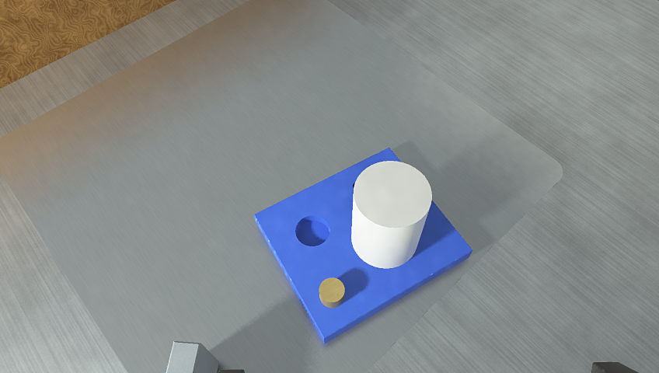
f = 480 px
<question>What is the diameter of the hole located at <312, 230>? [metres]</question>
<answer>0.024</answer>
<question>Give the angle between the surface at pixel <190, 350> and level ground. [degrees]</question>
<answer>0</answer>
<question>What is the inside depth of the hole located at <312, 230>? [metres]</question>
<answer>0.008</answer>
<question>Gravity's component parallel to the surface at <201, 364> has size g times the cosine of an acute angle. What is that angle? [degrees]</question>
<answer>0</answer>
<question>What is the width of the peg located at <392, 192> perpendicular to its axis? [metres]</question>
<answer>0.045</answer>
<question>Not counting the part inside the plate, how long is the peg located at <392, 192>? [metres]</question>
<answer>0.058</answer>
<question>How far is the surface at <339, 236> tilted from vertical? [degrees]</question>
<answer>90</answer>
